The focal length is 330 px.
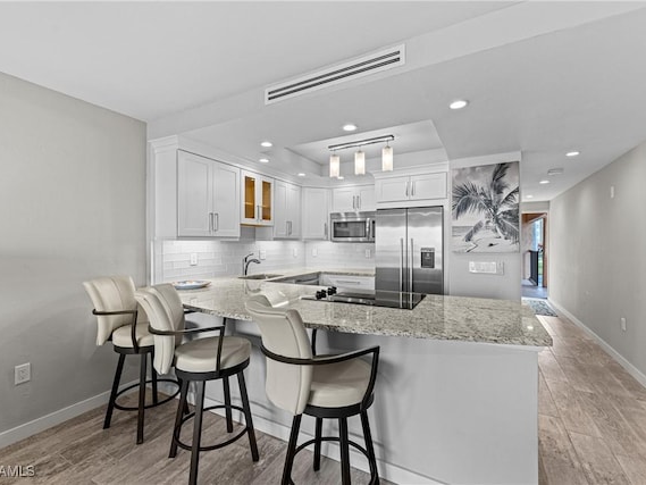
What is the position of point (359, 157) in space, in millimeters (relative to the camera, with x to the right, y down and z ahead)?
(309, -723, 2799)

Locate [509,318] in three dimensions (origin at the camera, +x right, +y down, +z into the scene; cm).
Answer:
(96, 39, 171)

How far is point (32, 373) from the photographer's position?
2.35 meters

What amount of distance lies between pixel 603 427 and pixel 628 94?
2.32m

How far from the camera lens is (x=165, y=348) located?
1873mm

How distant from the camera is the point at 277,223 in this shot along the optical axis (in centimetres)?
439

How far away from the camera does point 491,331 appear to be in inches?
58.1

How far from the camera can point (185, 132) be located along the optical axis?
2888 millimetres

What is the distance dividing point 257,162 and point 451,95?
2.38m

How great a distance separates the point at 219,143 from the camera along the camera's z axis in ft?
10.4

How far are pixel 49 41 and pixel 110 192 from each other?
1213mm

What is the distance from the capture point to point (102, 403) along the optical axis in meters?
2.75

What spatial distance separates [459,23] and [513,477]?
7.45 ft

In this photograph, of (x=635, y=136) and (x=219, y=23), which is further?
(x=635, y=136)

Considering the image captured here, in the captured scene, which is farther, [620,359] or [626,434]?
[620,359]

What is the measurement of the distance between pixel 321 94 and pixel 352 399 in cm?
178

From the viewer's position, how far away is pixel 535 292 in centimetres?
881

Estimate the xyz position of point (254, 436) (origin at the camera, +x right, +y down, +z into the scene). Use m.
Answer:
(-0.43, 1.23, 2.08)

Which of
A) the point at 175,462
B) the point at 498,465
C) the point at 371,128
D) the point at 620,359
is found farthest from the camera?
the point at 620,359

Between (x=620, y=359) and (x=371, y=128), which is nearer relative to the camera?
(x=371, y=128)

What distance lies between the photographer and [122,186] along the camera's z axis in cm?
293

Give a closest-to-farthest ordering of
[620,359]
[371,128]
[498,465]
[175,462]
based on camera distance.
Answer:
[498,465] < [175,462] < [371,128] < [620,359]

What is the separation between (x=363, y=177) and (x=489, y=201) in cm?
177
